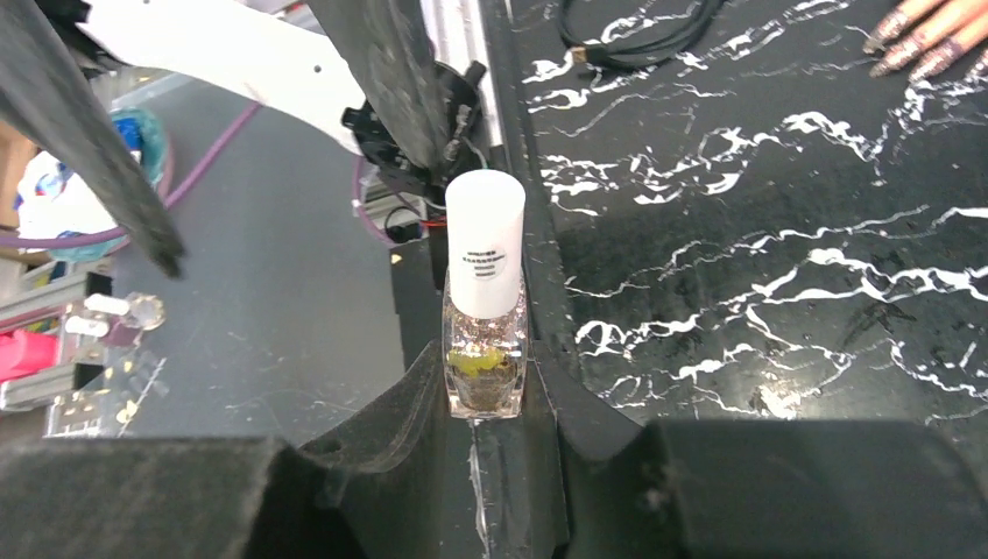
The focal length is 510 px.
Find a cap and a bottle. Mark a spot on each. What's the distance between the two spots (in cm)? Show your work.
Cap: pixel (485, 192), depth ≈ 9.7 cm
Bottle: pixel (485, 302), depth ≈ 11.0 cm
Offset in the image plane ≈ 2.1 cm
Depth offset = 11.0 − 9.7 = 1.3 cm
Total distance = √(offset in the image plane² + depth offset²) = √(2.1² + 1.3²) = 2.5 cm
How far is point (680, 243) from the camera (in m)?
0.386
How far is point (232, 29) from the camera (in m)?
0.334
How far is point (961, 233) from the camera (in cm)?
32.6
